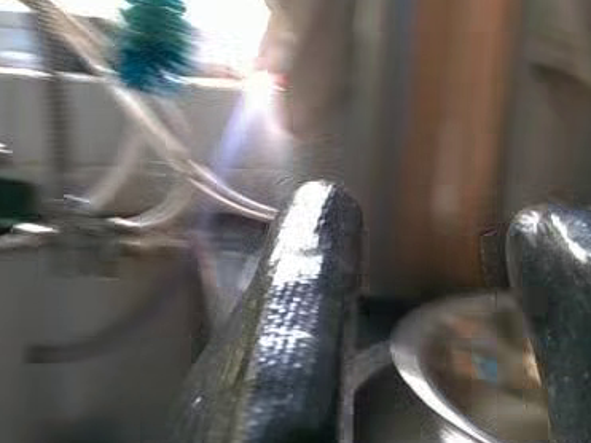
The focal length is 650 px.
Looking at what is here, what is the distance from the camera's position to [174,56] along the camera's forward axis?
1.422ft

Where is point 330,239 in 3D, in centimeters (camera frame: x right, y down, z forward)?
(0.4, 0.2, 7.8)

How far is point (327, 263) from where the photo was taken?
0.238 feet

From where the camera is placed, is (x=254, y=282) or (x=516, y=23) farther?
(x=516, y=23)

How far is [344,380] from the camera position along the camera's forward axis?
6.3 cm

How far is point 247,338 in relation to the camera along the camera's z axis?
0.062 m

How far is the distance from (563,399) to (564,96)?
19.64 inches

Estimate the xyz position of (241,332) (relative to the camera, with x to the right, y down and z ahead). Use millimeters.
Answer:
(-5, 11, 63)

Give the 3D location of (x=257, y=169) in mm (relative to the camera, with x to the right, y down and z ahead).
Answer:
(-34, -48, 585)

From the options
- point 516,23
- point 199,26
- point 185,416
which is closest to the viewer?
point 185,416

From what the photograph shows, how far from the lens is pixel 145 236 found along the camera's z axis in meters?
0.456

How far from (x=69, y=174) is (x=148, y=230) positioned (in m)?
0.065

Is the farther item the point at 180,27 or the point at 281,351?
the point at 180,27

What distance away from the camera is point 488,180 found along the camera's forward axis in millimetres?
402

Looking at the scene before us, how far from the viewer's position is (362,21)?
460 mm

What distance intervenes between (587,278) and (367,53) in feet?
1.194

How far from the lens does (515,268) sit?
96 millimetres

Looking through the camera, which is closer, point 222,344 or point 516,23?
point 222,344

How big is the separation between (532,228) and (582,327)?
21mm

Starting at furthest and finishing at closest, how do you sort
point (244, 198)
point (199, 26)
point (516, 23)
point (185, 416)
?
point (244, 198)
point (199, 26)
point (516, 23)
point (185, 416)

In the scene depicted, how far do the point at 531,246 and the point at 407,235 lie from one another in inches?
12.71

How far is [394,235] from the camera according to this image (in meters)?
0.410

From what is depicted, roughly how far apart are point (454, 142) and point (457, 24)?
7.2cm
